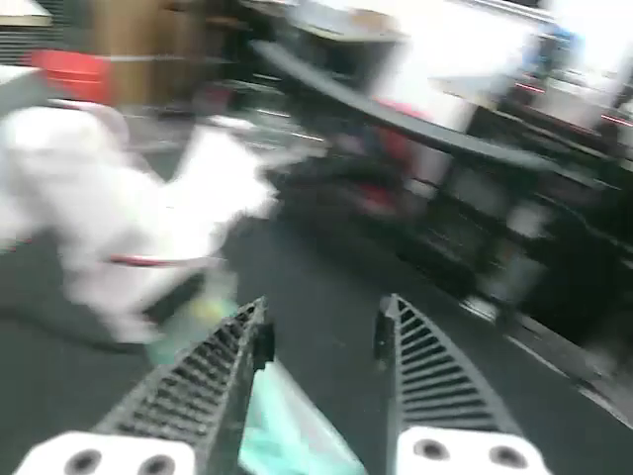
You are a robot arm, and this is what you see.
**Question:** Point [456, 324] — depth? Give it in cm. Digits only.
**Answer:** 47.6

**Question:** I'd like the distance from the camera to point [566, 386]. Give it in cm. Digits only.
**Answer:** 43.9

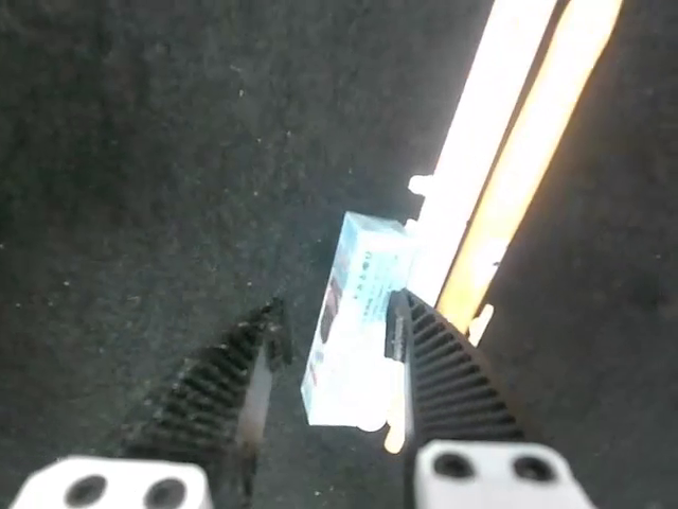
**Question:** Point [474, 308] — depth? Give it in cm. Digits only.
**Answer:** 13.5

**Question:** I'd like the distance from the camera to point [291, 99]. Give it in cm. Digits only.
**Answer:** 11.6

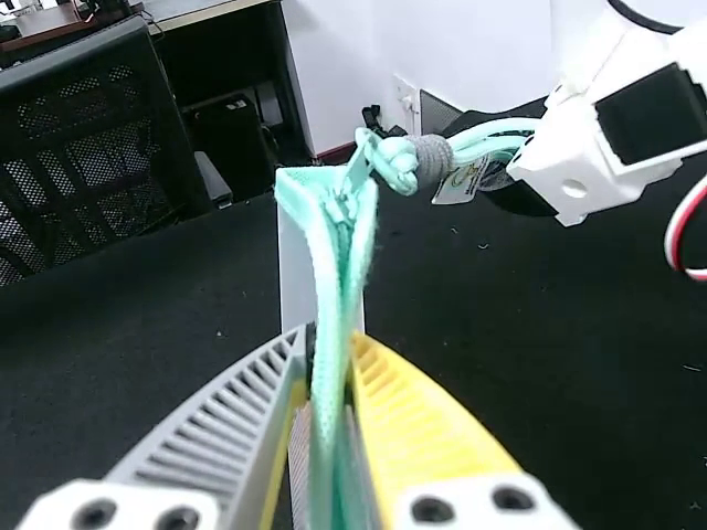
**Question:** Point [108, 264] — depth? Give it in cm. Digits only.
**Answer:** 57.8

**Question:** I'd like the distance from the camera to point [13, 290]. Give it in cm. Digits only.
**Answer:** 59.6

